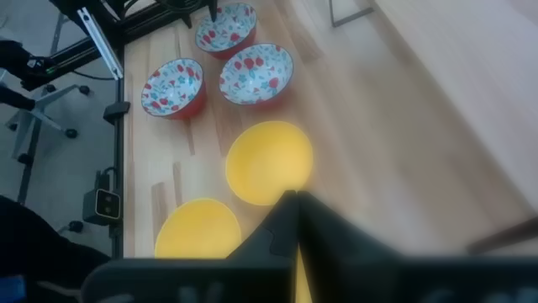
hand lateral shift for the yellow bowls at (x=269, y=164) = left by 1.0 cm
